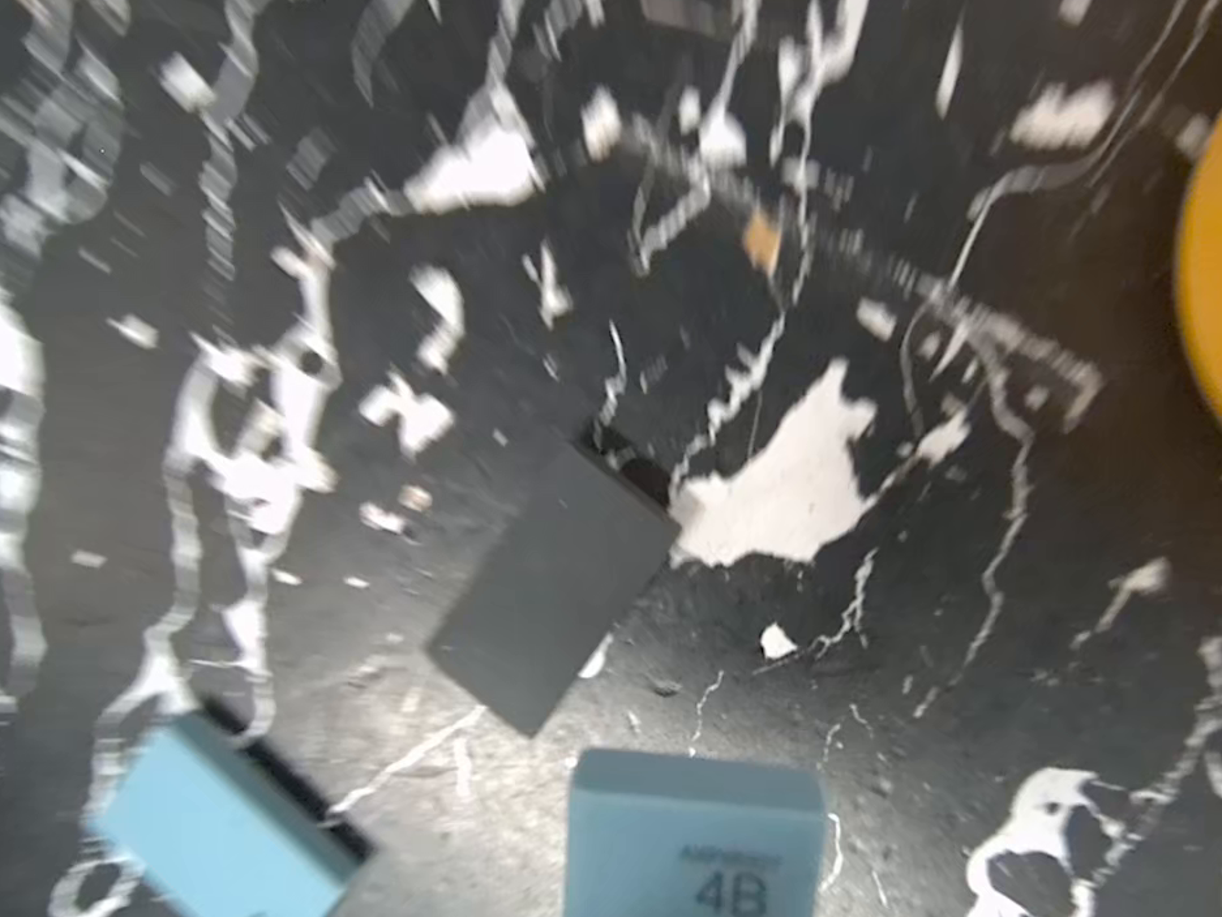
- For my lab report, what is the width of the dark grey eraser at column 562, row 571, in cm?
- 2.4 cm
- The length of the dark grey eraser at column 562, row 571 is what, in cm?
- 4.5 cm
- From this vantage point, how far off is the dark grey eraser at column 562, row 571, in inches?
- 5.9 in
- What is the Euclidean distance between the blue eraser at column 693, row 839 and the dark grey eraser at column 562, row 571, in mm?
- 78 mm
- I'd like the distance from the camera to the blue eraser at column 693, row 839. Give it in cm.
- 7.9 cm
